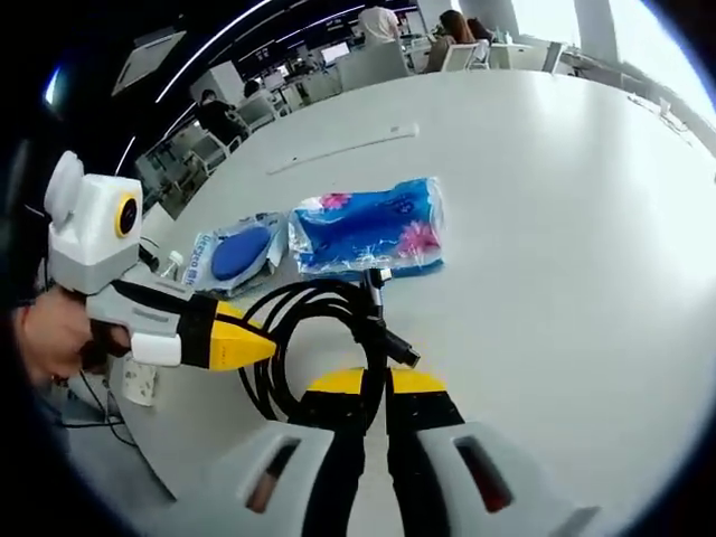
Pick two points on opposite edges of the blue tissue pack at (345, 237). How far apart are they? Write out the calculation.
Real size ≈ 13.8 cm
Endpoints: (290, 247), (444, 221)
Size in the image = √((444 − 290)² + (247 − 221)²) = 156 px
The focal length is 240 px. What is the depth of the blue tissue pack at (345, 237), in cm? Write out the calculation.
Distance from the camera = focal length × real size / size in the image = 240 × 13.8 / 156 = 21.2 cm
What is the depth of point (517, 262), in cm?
15.6
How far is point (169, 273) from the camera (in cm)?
28.0
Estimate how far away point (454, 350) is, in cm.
13.6
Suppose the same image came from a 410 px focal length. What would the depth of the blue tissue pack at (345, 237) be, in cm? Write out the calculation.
Distance from the camera = focal length × real size / size in the image = 410 × 13.8 / 156 = 36.3 cm
